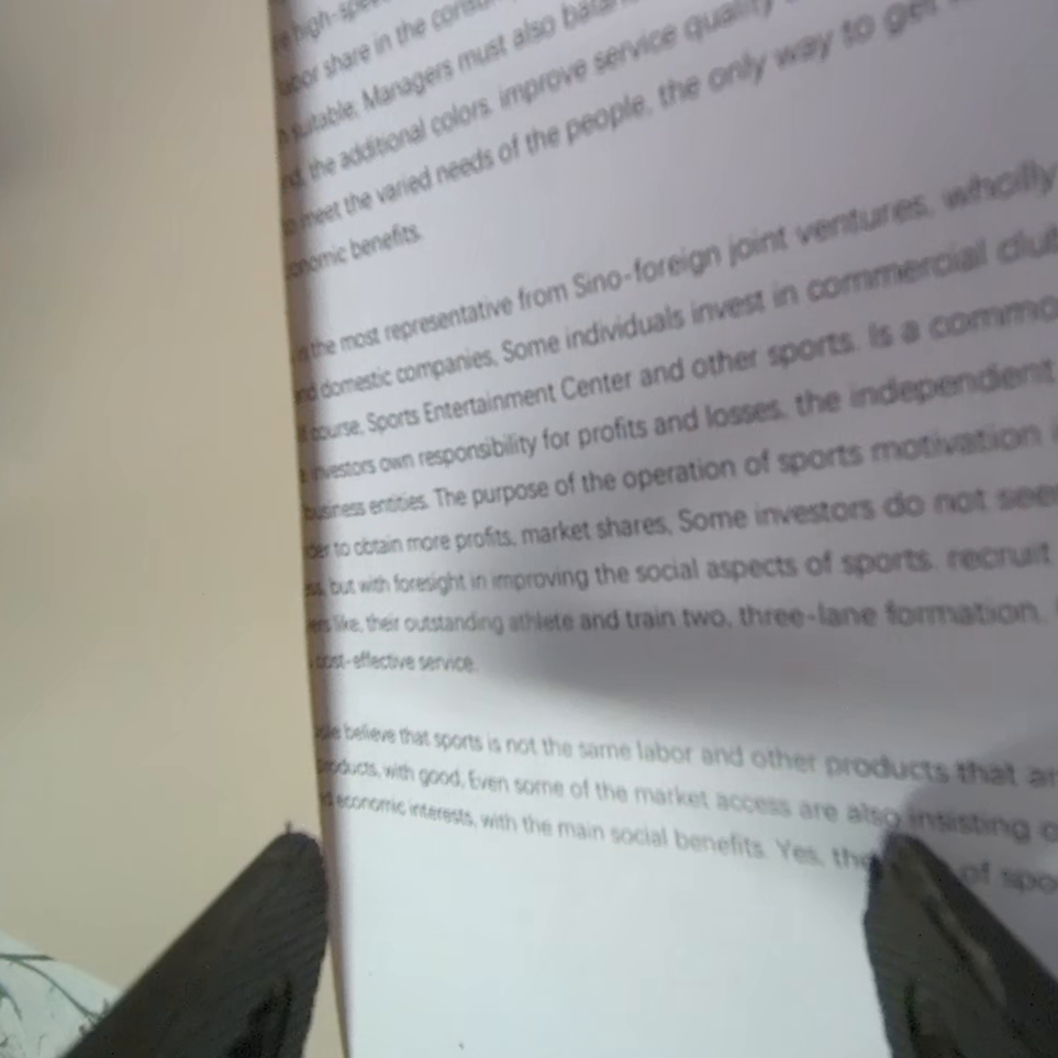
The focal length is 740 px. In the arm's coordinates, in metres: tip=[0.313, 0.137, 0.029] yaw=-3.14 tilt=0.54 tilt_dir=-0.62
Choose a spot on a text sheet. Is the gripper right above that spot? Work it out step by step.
Text sheet: pixel (806, 332)
Spot straight below the gripper: (641, 802)
Gap right in the picture ~ 0.021 m
Gap up in the picture ~ 0.065 m
Picture right, in the arm's axes = (cos(yaw), sin(yaw)) = (cos(-3.14), sin(-3.14)) = (-1.000, -0.002)
Picture up, in the arm's axes = (-sin(yaw), cos(yaw)) = (0.002, -1.000)
Move = gap right * picture right + gap up * picture up = 0.021 * (-1.000, -0.002) + 0.065 * (0.002, -1.000) = (-0.021, -0.065) m
New position = tip + move = (0.313, 0.137) + (-0.021, -0.065) = (0.292, 0.072) m
Length of the move = sqrt((-0.021)**2 + (-0.065)**2) = 0.068 m
Lined up (within 0.02 m)? 0.068 >= 0.02, so no
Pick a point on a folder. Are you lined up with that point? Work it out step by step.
Folder: pixel (8, 275)
Spot straight below the gripper: (641, 802)
Gap right in the picture ~ -0.135 m
Gap up in the picture ~ 0.075 m
Picture right, in the arm's axes = (cos(yaw), sin(yaw)) = (cos(-3.14), sin(-3.14)) = (-1.000, -0.002)
Picture up, in the arm's axes = (-sin(yaw), cos(yaw)) = (0.002, -1.000)
Move = gap right * picture right + gap up * picture up = -0.135 * (-1.000, -0.002) + 0.075 * (0.002, -1.000) = (0.135, -0.075) m
New position = tip + move = (0.313, 0.137) + (0.135, -0.075) = (0.448, 0.062) m
Length of the move = sqrt(0.135**2 + (-0.075)**2) = 0.154 m
Lined up (within 0.02 m)? 0.154 >= 0.02, so no
